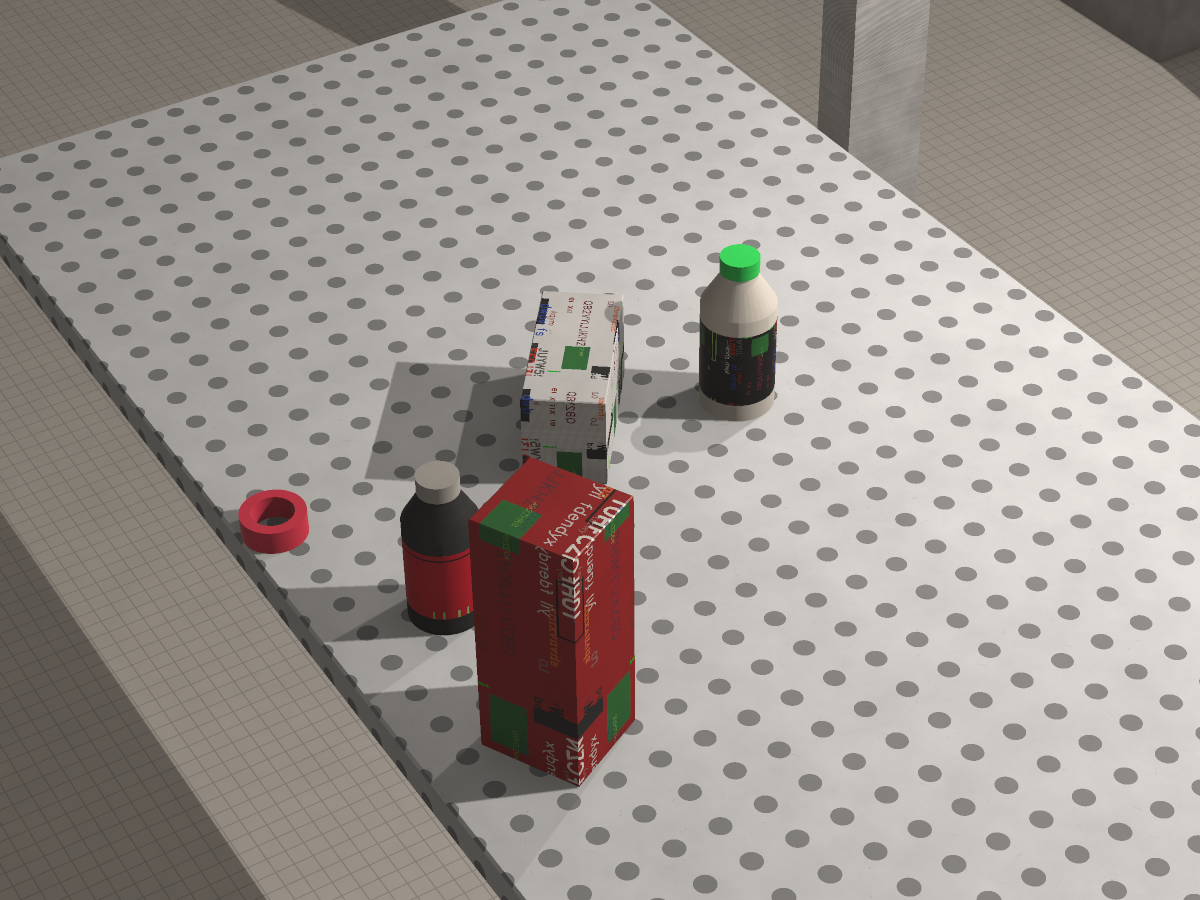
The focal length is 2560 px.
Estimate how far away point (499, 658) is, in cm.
161.7
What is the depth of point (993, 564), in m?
1.81
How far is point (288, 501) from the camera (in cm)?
184.7
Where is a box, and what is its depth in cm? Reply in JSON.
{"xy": [574, 383], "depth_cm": 185.6}
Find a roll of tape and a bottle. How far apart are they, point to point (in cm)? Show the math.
Roll of tape: pixel (278, 533), depth ~ 181.9 cm
Bottle: pixel (737, 338), depth ~ 189.1 cm
Gap in the image plane ~ 35.9 cm
Depth gap = 189.1 - 181.9 = 7.2 cm
Straight-line distance = sqrt(gap in the image plane**2 + depth gap**2) = sqrt(35.9**2 + 7.2**2) = 36.6 cm
